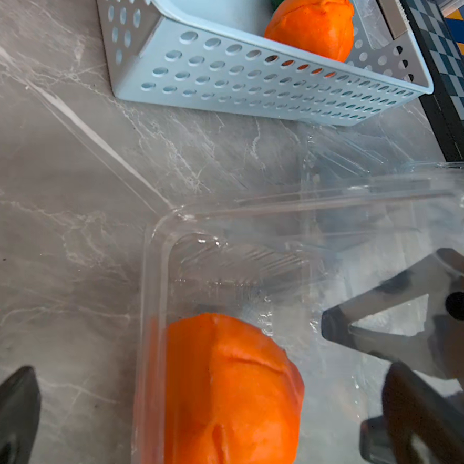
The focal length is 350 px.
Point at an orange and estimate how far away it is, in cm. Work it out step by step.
Pixel: (234, 382)
Endpoints: (166, 406), (301, 409)
Size in pixels = √((301 - 166)² + (409 - 406)²) = 135 px
Physical size ≈ 5.9 cm
Depth = focal length · physical size / size in pixels = 350 · 5.9 / 135 = 15.3 cm
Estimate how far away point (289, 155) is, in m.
0.305
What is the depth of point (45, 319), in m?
0.161
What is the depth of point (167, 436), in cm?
14.6
